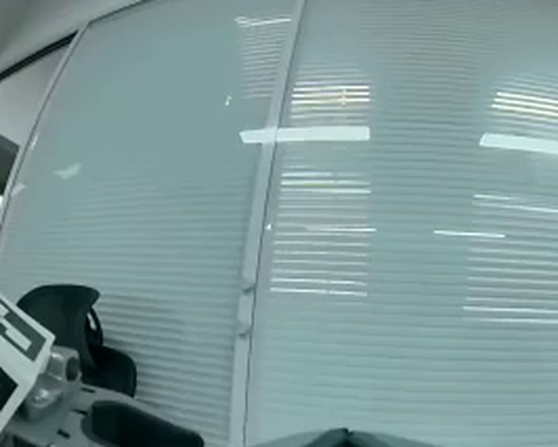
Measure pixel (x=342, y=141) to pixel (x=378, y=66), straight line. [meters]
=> Best guess: 0.275m.
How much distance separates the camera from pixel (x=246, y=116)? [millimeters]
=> I'd say 899mm.
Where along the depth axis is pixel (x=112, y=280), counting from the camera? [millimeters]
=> The camera is 851mm from pixel (x=112, y=280).
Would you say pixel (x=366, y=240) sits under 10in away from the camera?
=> no
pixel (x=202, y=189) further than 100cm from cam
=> no
